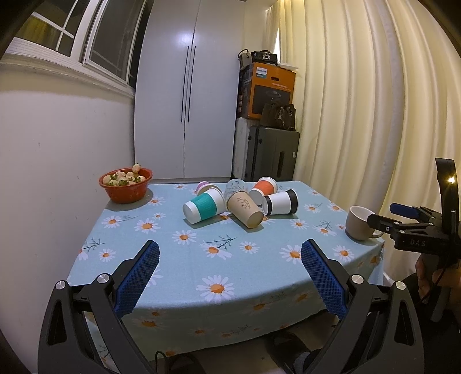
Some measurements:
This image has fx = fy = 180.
**Question:** Set the gripper width for the tan cup at pixel (241,204): how wide is it in millimetres?
**Answer:** 57 mm.

**Question:** how long is the tan cup at pixel (241,204) actually, not in the image
Measure in millimetres.
**Answer:** 104 mm.

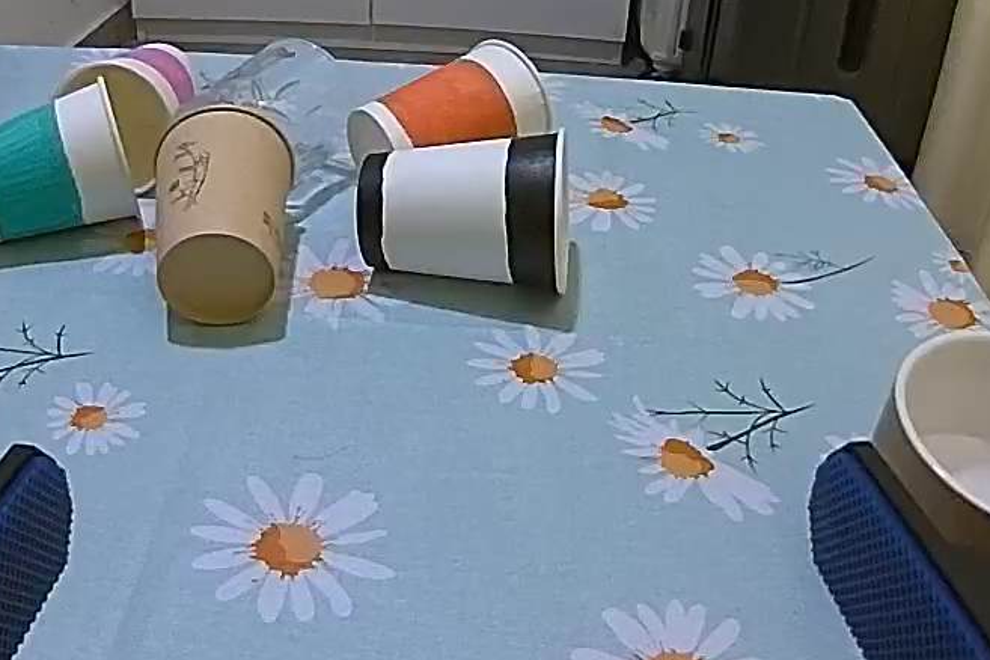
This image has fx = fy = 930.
**Question:** Set the gripper width for the tan paper cup at pixel (222,171): how wide is it in millimetres?
**Answer:** 55 mm.

